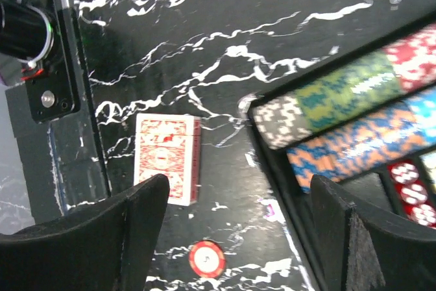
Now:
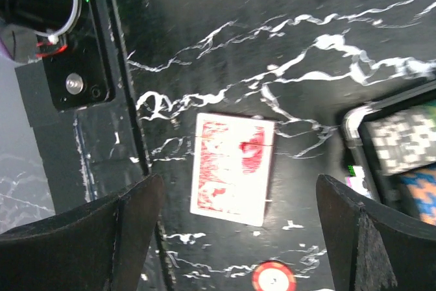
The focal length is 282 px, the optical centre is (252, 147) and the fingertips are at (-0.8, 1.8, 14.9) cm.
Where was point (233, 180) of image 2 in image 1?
[165, 167]
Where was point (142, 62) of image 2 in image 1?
[99, 78]
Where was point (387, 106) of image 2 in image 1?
[267, 92]
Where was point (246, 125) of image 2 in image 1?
[173, 120]
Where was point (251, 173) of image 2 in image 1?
[179, 160]
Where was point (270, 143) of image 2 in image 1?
[192, 134]
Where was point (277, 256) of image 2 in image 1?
[209, 235]
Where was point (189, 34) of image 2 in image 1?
[134, 53]
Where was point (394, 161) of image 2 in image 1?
[271, 133]
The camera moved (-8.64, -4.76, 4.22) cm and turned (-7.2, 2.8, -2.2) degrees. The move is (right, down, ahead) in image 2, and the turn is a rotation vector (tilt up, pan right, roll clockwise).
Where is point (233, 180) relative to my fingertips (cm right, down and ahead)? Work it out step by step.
In image 1: (165, 167)
Lens distortion: small
Without the rotation = (165, 167) rotated by (7.2, -2.8, 2.2) degrees = (150, 128)
Disparity in x = 150 - 233 = -83 px
Pixels from centre = 150 - 252 = -102 px
Depth = (focal length * move right - pixels from centre * move ahead) / disparity = (282 * (-8.64) - (-102) * 4.22) / (-83) = (-2436.48 - (-430.44)) / (-83) = -2006.04 / (-83) = 24.2 cm
Right of the camera = (x - centre x) * depth / focal length = (233 - 252) * 24.2 / 282 = -1.6 cm
Down from the camera = (y - centre y) * depth / focal length = (180 - 147) * 24.2 / 282 = 2.8 cm
Offset = (right, down, depth) - fingertips = (-1.6, 2.8, 24.2) - (-0.8, 1.8, 14.9) = (-0.8, 1.0, 9.3) cm
Would the fingertips close on that exact spot? no
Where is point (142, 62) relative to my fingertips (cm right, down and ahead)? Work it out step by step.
In image 1: (99, 78)
Lens distortion: small
Without the rotation = (99, 78) rotated by (7.2, -2.8, 2.2) degrees = (77, 30)
Disparity in x = 77 - 142 = -65 px
Pixels from centre = 77 - 252 = -175 px
Depth = (focal length * move right - pixels from centre * move ahead) / disparity = (282 * (-8.64) - (-175) * 4.22) / (-65) = (-2436.48 - (-738.5)) / (-65) = -1697.98 / (-65) = 26.1 cm
Right of the camera = (x - centre x) * depth / focal length = (142 - 252) * 26.1 / 282 = -10.2 cm
Down from the camera = (y - centre y) * depth / focal length = (62 - 147) * 26.1 / 282 = -7.9 cm
Offset = (right, down, depth) - fingertips = (-10.2, -7.9, 26.1) - (-0.8, 1.8, 14.9) = (-9.4, -9.7, 11.2) cm
Would the fingertips close on that exact spot? no
